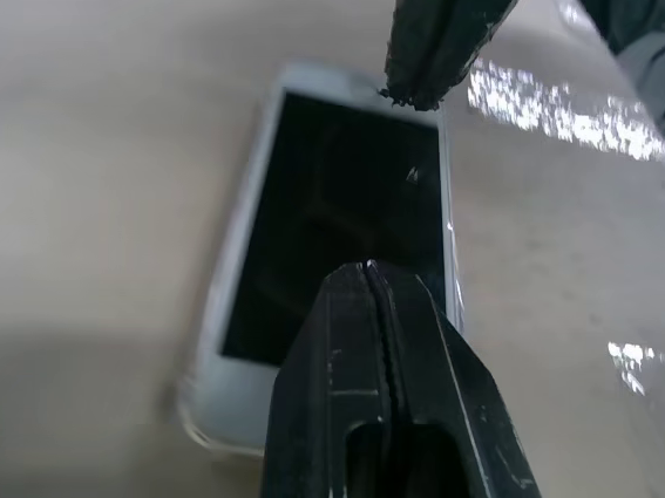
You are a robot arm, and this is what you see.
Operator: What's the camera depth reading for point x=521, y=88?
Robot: 19.3 cm
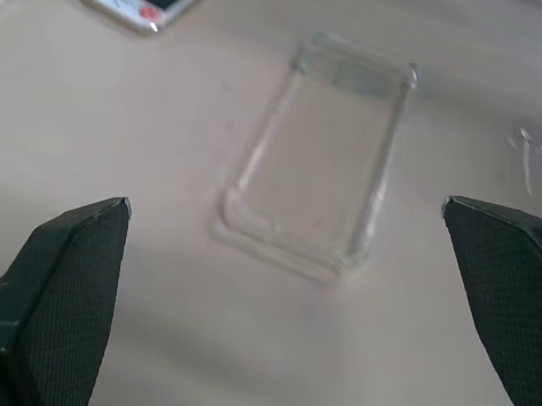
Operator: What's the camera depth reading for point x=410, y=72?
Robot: 23.5 cm
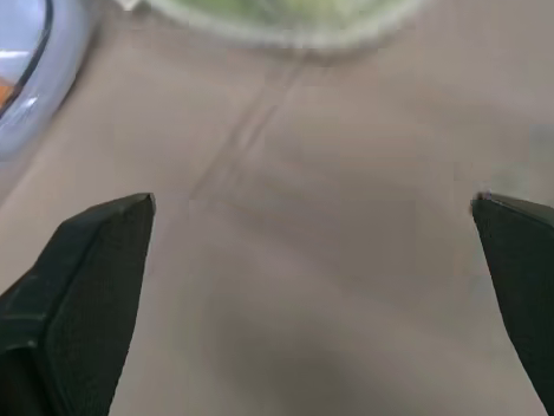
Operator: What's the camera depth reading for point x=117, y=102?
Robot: 21.9 cm
